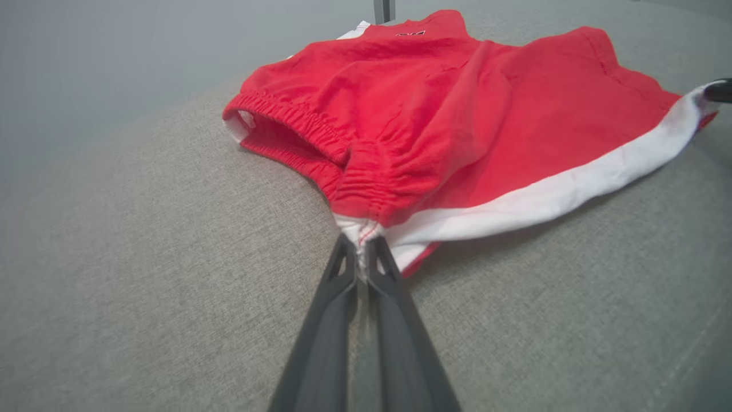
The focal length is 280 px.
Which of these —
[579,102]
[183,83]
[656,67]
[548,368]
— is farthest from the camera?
[183,83]

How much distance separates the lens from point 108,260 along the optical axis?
15.7cm

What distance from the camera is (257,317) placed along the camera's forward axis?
0.131m

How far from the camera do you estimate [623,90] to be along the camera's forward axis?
20.8 cm

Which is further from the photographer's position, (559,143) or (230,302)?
(559,143)

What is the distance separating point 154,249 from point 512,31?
41.0cm

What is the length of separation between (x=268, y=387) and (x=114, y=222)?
0.506 ft

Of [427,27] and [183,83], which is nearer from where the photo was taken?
[427,27]

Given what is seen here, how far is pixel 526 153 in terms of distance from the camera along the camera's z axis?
17.4 cm

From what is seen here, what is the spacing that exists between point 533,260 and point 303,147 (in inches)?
5.95

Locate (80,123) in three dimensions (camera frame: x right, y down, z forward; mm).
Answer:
(-540, -180, 504)

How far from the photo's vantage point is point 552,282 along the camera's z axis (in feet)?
0.446

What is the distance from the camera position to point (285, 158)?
190 millimetres

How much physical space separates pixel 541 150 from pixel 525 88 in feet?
0.226

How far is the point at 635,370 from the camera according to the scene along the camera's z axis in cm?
11.6

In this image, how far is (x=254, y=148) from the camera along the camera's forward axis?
201 mm

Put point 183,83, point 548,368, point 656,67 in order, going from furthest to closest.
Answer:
1. point 183,83
2. point 656,67
3. point 548,368

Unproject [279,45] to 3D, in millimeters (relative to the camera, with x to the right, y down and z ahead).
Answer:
(-185, -375, 599)

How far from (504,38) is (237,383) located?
1.277ft

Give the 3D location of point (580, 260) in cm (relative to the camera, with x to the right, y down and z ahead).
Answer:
(11.1, 2.1, 14.2)

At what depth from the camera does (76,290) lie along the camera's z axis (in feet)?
0.482

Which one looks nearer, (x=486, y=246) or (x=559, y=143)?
(x=486, y=246)

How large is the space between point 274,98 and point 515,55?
19.4cm
